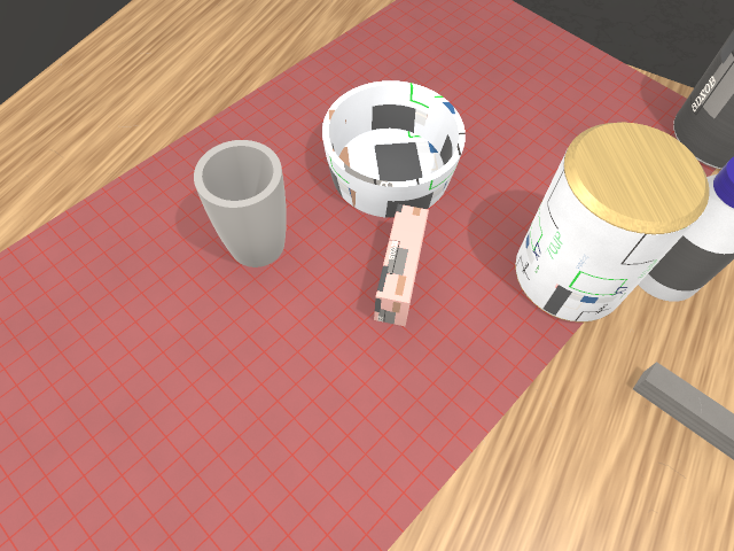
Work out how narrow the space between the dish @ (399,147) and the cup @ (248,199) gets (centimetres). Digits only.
4.3
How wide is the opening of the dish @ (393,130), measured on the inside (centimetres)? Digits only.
9.1
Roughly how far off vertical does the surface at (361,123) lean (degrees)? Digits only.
8
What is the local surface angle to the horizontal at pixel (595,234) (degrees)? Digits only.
90
